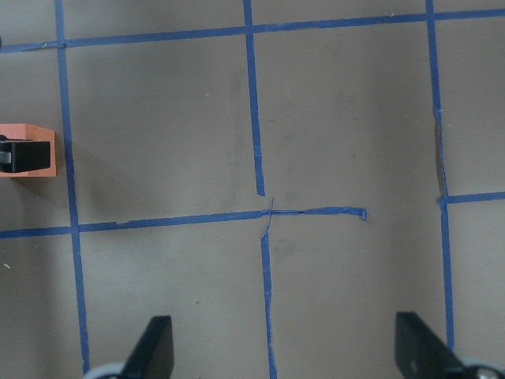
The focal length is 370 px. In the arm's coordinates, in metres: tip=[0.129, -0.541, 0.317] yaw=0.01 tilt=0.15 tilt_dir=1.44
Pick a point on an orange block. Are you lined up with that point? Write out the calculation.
Orange block: pixel (13, 130)
Going straight down, the gripper lands at: (261, 245)
Gap right in the image ≈ -0.275 m
Gap up in the image ≈ 0.141 m
Image right, in the arm's axes = (cos(yaw), sin(yaw)) = (cos(0.01), sin(0.01)) = (1.000, 0.010)
Image up, in the arm's axes = (-sin(yaw), cos(yaw)) = (-0.010, 1.000)
Move = gap right × image right + gap up × image up = -0.275 × (1.000, 0.010) + 0.141 × (-0.010, 1.000) = (-0.276, 0.138) m
Target = tip + move = (0.129, -0.541) + (-0.276, 0.138) = (-0.147, -0.403) m
Length of the move = √((-0.276)² + 0.138²) = 0.309 m
Lined up (within 0.02 m)? 0.309 ≥ 0.02, so no
